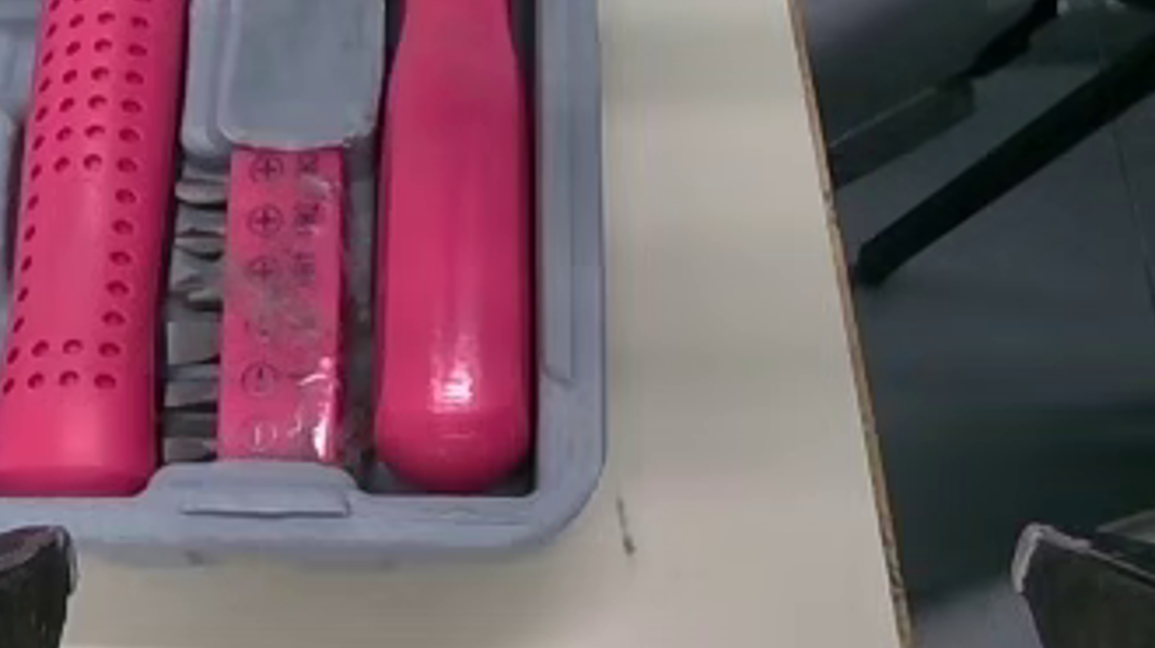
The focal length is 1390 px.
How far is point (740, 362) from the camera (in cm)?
20.4
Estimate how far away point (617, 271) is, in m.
0.21
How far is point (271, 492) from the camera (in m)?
0.17
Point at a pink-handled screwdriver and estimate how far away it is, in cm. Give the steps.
Location: (82, 373)
Endpoints: (38, 39), (184, 60)
Size in the image = √((184 - 38)² + (60 - 39)²) = 148 px
True size ≈ 2.1 cm
Depth = focal length × true size / size in the image = 1390 × 2.1 / 148 = 19.7 cm
